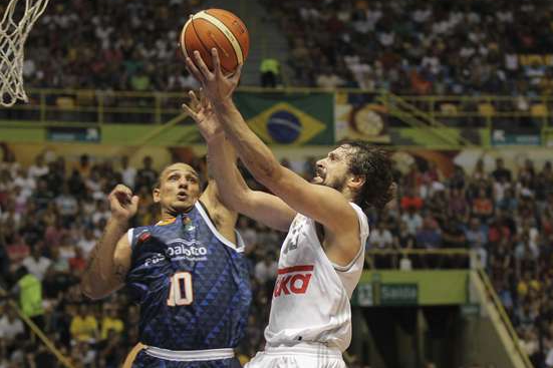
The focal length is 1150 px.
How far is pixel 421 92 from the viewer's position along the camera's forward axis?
77.4ft

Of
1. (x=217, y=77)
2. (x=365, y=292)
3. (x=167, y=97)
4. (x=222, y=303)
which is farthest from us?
(x=167, y=97)

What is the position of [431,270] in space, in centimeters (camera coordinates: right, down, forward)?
(258, 144, 1907)

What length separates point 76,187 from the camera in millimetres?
18502

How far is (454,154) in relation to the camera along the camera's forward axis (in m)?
21.9

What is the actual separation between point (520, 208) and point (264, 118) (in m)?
4.88

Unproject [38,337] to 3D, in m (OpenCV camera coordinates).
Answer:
(-3.15, 2.04, 15.27)

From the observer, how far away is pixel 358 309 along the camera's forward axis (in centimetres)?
1949

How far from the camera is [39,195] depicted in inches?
720

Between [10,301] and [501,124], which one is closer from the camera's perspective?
[10,301]

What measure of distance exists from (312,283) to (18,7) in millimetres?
3446

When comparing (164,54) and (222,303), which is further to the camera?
(164,54)

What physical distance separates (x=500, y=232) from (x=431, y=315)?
2096 mm

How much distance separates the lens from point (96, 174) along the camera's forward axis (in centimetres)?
1894

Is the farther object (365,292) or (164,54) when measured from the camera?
(164,54)

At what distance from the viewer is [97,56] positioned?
889 inches

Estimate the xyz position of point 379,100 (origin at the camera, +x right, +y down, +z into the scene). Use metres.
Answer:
(2.01, -1.62, 22.33)

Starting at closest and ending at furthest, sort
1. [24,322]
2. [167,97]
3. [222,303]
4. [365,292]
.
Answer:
[222,303]
[24,322]
[365,292]
[167,97]

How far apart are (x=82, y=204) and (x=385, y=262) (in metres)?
5.02

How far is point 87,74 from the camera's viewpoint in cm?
2208

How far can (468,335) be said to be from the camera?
19.4 m

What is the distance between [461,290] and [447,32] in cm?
808

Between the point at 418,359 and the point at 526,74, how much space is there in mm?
7449
